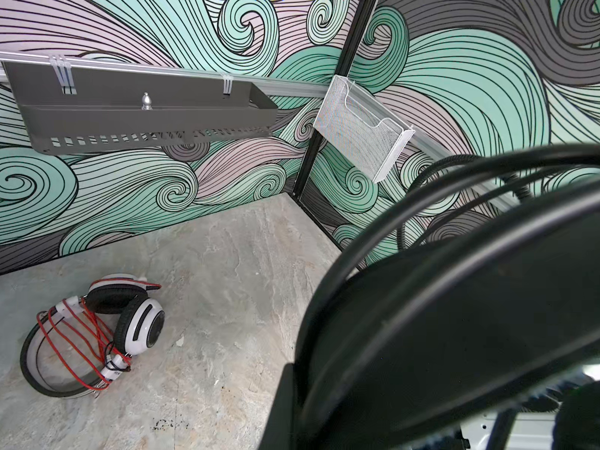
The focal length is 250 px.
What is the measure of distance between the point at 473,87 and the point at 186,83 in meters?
0.626

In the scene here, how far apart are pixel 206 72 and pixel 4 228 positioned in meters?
0.499

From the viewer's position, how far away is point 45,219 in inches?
21.29

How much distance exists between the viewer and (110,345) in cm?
44.9

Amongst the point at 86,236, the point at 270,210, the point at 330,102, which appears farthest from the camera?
the point at 270,210

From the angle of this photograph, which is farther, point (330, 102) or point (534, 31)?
point (330, 102)

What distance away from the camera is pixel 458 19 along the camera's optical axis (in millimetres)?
569

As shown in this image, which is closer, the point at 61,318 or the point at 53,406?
the point at 53,406

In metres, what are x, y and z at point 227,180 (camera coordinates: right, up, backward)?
(-0.231, 0.130, -0.805)

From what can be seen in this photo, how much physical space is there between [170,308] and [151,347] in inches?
3.44

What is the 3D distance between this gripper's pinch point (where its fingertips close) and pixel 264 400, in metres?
0.519

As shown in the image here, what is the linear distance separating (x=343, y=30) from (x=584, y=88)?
1.784ft

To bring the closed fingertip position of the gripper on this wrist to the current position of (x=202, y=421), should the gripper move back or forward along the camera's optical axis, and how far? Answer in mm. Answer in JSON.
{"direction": "forward", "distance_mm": 372}

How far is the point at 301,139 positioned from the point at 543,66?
0.625 metres

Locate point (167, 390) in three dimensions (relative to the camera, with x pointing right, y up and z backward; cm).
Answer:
(-25.7, -29.9, -48.0)

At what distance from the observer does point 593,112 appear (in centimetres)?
46.3

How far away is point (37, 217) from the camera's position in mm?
528

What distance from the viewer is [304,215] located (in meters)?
0.962

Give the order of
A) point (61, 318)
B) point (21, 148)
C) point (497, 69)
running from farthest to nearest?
1. point (497, 69)
2. point (61, 318)
3. point (21, 148)

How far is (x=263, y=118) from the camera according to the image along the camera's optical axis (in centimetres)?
53.8

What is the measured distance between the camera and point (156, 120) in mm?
403

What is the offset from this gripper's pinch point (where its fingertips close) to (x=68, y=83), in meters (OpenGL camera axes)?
(-0.363, 0.261, -0.309)

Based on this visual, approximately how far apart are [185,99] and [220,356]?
0.518 metres

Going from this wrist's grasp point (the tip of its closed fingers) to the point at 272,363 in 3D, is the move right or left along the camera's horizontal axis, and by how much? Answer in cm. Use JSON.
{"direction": "left", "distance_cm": 6.4}

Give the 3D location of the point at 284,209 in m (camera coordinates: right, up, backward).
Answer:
(-0.058, 0.051, -0.948)

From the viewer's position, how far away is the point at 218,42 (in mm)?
538

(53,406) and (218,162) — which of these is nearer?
(53,406)
